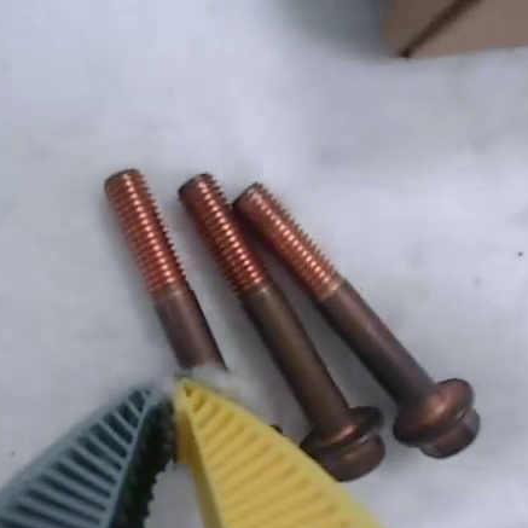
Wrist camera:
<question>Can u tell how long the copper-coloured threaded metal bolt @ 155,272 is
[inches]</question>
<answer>1.8 inches</answer>
